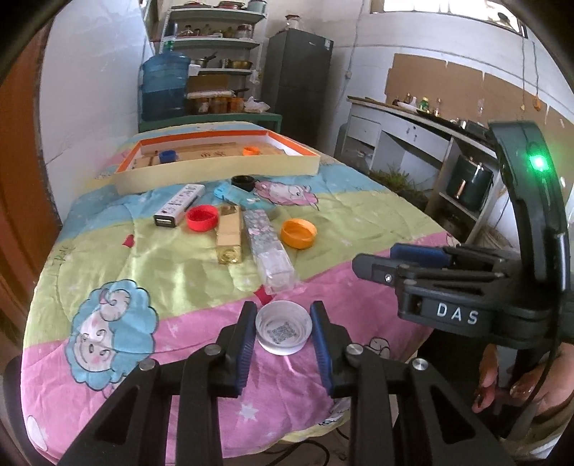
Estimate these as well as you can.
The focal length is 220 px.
Which is nearest the camera out of the spot at pixel 343,90 and the spot at pixel 163,177? -> spot at pixel 163,177
From where this photo was taken, how far away is the spot at pixel 409,189, in mm? -> 1228
How much larger is the depth of the spot at pixel 299,191 than that of the spot at pixel 253,314, in mm? -> 169
